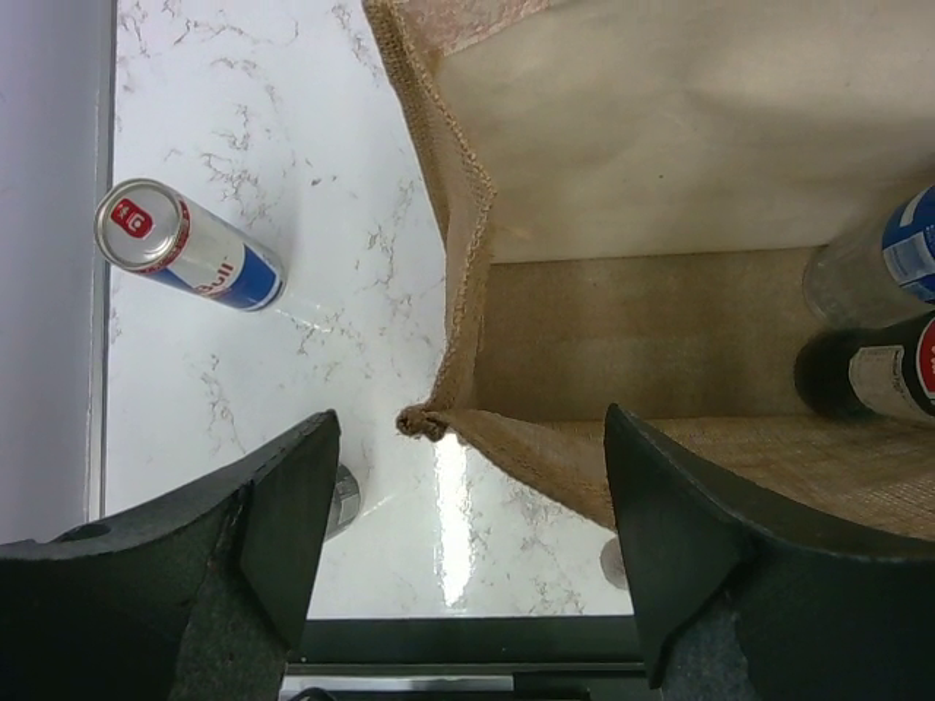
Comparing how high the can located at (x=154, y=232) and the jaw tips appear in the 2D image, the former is higher.
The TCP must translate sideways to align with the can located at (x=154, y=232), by 173 millimetres left.
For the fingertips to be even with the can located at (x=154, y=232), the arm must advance 167 millimetres.
